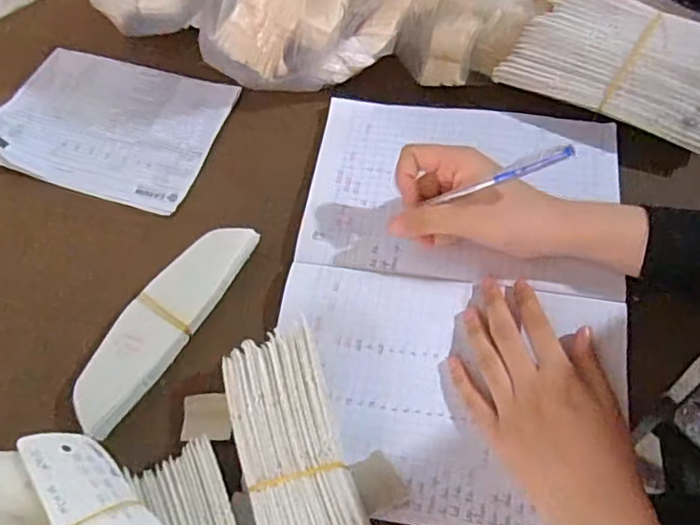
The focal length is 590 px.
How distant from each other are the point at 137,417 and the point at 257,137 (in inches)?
10.22

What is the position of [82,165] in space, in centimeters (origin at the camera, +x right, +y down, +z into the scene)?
(-23.7, -8.6, 52.3)

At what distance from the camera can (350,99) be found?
0.524 meters

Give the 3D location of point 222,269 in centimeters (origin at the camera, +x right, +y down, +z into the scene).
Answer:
(-9.7, 0.6, 44.6)

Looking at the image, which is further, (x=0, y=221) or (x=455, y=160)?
(x=0, y=221)

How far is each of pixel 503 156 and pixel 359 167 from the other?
12.6 centimetres

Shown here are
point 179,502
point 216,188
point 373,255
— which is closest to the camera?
point 179,502

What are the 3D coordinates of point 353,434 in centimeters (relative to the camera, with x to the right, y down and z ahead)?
(0.3, 11.7, 40.0)

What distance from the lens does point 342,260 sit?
455 mm

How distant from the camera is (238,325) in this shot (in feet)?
1.446

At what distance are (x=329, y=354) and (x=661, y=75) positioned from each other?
340mm

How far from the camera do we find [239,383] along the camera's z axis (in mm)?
381

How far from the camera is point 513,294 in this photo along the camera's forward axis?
0.429 m

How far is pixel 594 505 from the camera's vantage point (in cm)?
33.3

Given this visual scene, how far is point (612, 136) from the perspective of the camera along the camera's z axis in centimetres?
49.3

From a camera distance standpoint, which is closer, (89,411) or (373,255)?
(89,411)

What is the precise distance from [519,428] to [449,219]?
0.146m

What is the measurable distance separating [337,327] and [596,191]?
0.828ft

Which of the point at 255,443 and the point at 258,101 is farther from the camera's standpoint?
the point at 258,101

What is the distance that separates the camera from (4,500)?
320mm

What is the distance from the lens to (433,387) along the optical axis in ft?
1.360

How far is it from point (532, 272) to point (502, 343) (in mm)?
69

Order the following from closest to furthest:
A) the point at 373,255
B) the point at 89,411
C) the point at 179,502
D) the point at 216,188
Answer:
the point at 179,502
the point at 89,411
the point at 373,255
the point at 216,188
